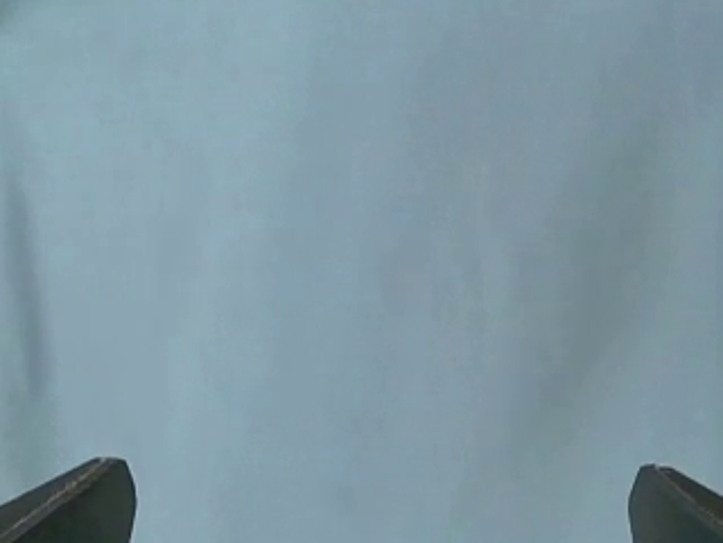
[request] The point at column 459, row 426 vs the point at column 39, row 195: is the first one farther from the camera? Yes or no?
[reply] No
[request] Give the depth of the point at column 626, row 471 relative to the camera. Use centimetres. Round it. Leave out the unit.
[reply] 33
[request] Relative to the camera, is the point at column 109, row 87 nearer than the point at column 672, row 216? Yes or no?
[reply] No
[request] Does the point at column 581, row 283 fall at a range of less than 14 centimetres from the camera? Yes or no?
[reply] No
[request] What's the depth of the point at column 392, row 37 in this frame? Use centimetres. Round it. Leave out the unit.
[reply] 39
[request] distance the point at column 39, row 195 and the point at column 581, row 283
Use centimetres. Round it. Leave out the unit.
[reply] 28
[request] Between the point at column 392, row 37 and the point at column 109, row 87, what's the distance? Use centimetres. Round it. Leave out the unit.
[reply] 15
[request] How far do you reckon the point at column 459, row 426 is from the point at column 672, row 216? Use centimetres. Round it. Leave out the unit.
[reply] 12
